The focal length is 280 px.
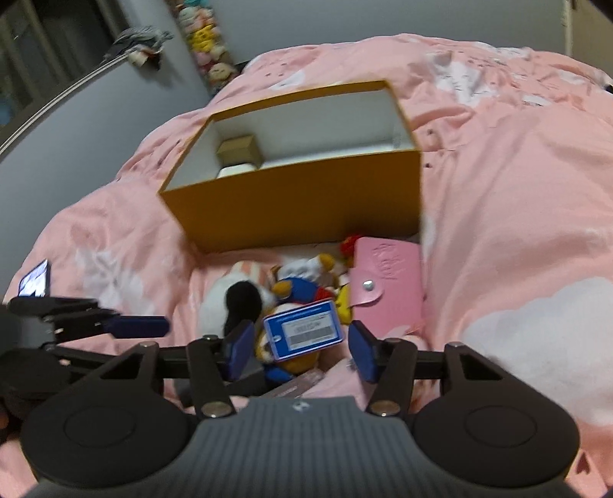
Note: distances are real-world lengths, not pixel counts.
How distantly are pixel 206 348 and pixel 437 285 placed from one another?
0.663 ft

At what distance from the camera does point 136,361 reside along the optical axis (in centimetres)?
7.8

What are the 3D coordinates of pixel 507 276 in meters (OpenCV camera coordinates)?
(0.150, 0.012, 0.170)

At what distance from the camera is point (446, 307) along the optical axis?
0.671ft

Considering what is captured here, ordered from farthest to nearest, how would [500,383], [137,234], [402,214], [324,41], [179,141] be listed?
[324,41], [179,141], [137,234], [402,214], [500,383]

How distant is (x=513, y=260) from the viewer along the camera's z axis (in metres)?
0.17

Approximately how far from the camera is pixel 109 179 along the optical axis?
4.004 ft

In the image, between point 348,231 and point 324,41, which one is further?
point 324,41

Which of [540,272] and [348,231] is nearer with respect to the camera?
[540,272]

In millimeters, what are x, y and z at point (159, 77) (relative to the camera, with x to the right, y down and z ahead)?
(-907, -1165, 1397)

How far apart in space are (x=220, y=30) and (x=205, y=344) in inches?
90.34

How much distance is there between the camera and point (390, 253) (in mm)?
285

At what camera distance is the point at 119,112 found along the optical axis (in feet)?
3.93

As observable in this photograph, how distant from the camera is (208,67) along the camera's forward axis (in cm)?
168.0

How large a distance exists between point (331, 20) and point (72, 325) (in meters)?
2.08

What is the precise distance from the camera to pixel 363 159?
0.811 feet

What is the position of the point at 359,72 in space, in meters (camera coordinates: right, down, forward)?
(0.117, -0.375, 0.479)

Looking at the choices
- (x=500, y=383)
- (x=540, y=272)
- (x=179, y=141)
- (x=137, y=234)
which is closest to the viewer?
(x=500, y=383)

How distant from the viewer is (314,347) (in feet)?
0.78

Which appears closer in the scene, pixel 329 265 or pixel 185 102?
pixel 329 265

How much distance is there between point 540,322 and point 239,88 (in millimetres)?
839

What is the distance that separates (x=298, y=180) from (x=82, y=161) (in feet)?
4.53

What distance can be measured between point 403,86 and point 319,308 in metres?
0.47
